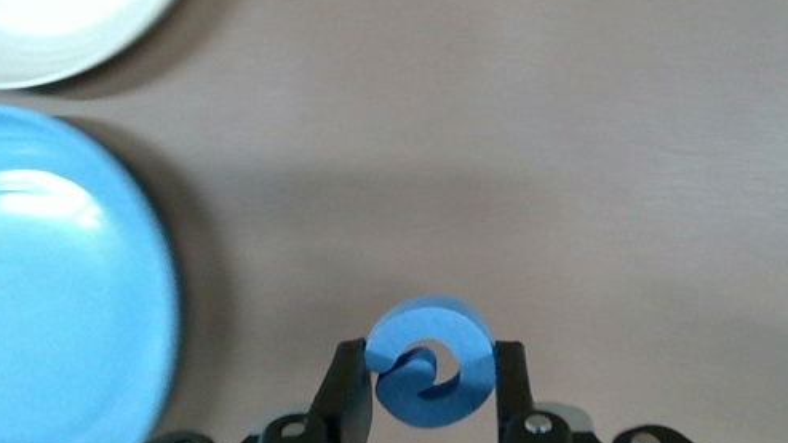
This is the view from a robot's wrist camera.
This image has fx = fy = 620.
width check, the round blue letter vs 0.046 m: is it wider
Return JSON. -> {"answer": false}
what depth is the round blue letter at
Use metres. Return JSON. -> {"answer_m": 0.146}
